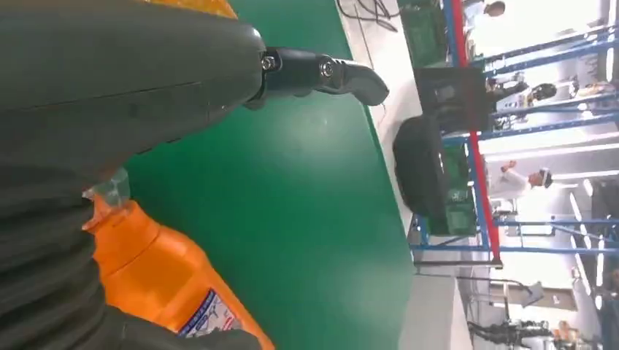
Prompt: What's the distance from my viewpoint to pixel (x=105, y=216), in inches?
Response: Approximately 7.3 in

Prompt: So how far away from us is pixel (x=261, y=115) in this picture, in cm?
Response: Approximately 37.8 cm

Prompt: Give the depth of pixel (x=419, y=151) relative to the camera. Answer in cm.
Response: Approximately 82.3 cm

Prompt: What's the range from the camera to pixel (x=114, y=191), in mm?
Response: Approximately 191 mm

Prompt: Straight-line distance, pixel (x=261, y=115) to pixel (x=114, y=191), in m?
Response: Approximately 0.213 m

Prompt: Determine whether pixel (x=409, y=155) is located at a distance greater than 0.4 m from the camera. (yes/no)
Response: Yes

